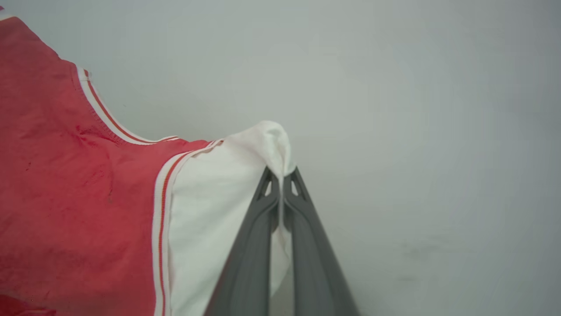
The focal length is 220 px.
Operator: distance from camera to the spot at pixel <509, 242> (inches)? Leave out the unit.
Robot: 14.4
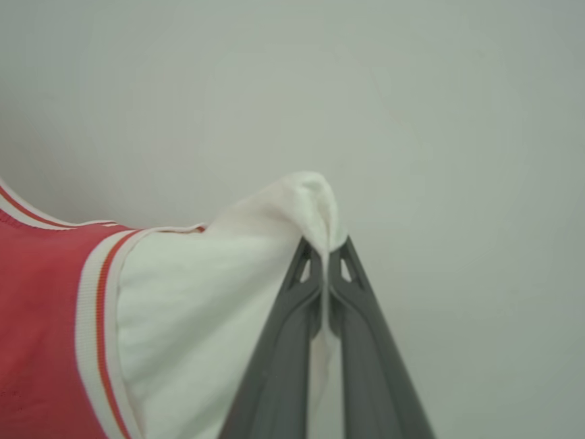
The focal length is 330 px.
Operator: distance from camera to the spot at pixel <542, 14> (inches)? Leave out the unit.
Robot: 8.3
